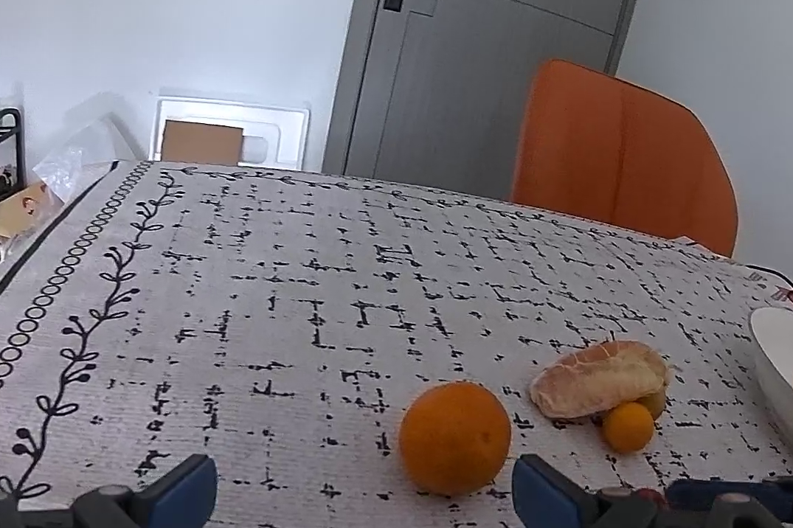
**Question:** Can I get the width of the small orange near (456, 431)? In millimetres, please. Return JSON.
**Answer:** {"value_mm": 39}

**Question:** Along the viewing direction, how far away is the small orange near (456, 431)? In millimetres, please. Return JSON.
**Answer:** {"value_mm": 182}

